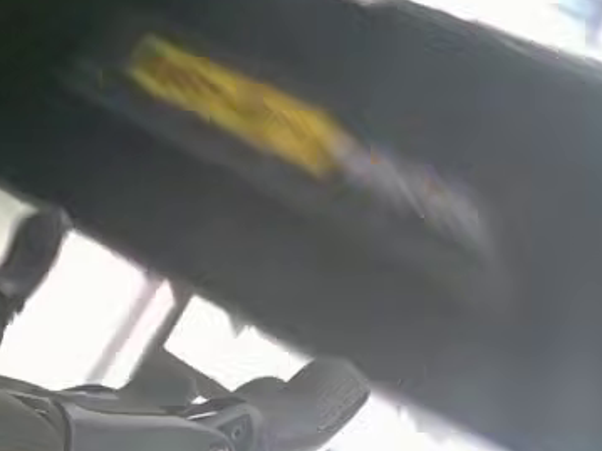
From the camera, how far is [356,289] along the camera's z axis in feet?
0.964

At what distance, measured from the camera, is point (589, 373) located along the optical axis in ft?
0.925

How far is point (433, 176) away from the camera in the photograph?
1.016 ft

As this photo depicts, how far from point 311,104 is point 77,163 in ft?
0.353

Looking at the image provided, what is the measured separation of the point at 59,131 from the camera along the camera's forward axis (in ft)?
1.051

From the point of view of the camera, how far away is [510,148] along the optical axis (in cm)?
31.3

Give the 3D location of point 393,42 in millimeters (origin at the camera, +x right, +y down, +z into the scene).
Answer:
(40, -82, 335)

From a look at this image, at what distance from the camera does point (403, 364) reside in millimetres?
284

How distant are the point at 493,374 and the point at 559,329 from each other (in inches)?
1.16

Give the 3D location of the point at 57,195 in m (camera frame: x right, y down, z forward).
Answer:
(-0.109, -0.013, 0.310)

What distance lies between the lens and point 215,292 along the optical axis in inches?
11.60

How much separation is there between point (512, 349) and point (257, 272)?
9.9 centimetres

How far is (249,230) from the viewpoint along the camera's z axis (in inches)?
11.93

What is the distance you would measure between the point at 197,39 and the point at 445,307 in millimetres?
164

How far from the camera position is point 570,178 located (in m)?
0.308

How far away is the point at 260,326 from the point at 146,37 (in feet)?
0.491

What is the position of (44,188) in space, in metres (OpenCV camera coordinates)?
(-0.115, -0.016, 0.311)
